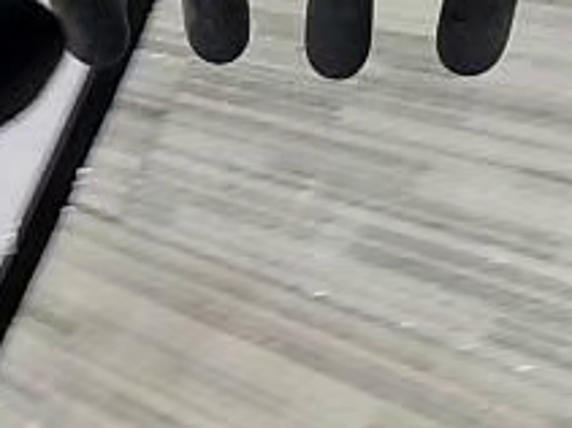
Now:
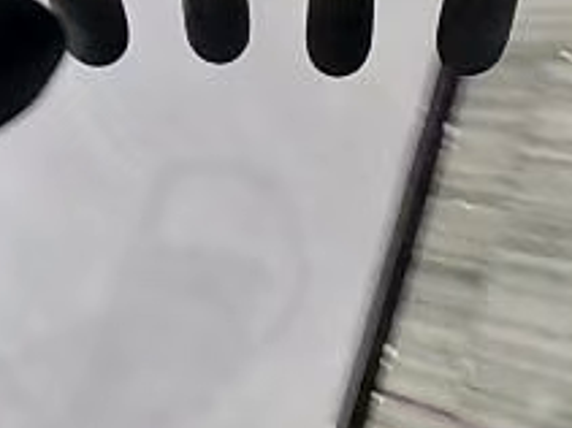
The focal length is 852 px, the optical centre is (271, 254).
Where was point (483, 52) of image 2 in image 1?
on the gripper
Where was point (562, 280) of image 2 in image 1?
[221, 115]
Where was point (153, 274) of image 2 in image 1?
out of view
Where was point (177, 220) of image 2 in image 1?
out of view
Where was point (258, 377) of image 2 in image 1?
out of view
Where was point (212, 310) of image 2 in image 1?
out of view
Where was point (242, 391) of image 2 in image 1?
out of view
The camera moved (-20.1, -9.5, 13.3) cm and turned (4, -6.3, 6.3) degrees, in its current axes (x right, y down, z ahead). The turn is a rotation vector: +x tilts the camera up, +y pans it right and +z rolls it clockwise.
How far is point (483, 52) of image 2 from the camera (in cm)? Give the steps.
Same point in image 1: it moves with the camera, so can't triangulate
Estimated depth ≈ 15.7 cm
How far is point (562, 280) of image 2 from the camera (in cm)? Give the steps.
Same point in image 1: (221, 115)
Lens distortion: small
Without the rotation = (221, 115) rotated by (-4, 6.3, -6.3) degrees = (303, 177)
Parallax in x = 303 - 562 = -259 px
Pixels from centre = 303 - 271 = 32 px
Depth = (focal length * move right - pixels from centre * move ahead) / parallax = (852 * (-20.1) - 32 * 13.3) / (-259) = (-17125.2 - 425.6) / (-259) = -17550.8 / (-259) = 67.8 cm
